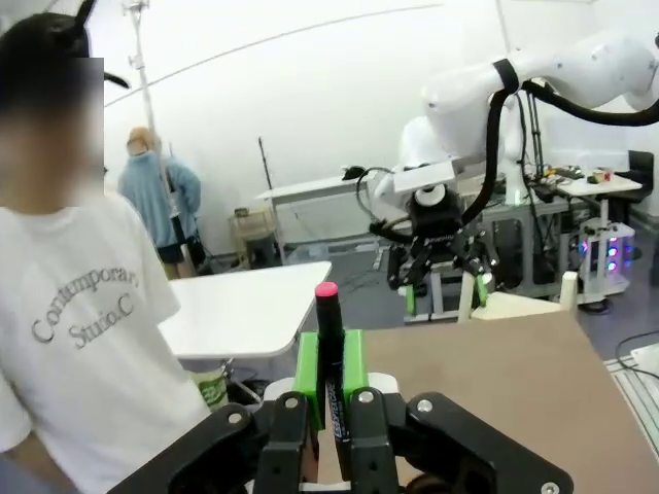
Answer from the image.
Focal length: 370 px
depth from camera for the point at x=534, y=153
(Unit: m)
2.295 m
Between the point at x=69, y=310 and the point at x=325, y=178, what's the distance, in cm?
367.2 cm
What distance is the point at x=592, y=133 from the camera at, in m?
1.861 m
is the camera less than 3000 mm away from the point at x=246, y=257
No
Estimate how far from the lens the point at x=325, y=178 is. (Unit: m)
3.975 m
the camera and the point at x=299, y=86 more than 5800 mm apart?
No
